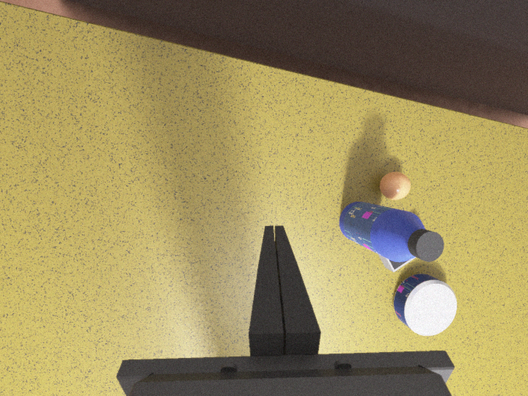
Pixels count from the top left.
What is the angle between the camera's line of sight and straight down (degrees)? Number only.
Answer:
10
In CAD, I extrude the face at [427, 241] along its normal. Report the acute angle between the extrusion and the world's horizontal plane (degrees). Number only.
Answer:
90
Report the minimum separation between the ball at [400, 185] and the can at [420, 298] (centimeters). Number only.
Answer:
12.6
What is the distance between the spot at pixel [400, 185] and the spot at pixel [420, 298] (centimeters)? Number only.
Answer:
16.8
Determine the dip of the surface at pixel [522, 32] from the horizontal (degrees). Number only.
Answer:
90
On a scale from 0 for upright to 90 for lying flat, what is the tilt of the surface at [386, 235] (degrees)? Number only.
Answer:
29
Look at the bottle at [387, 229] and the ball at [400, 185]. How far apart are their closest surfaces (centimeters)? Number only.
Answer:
2.0
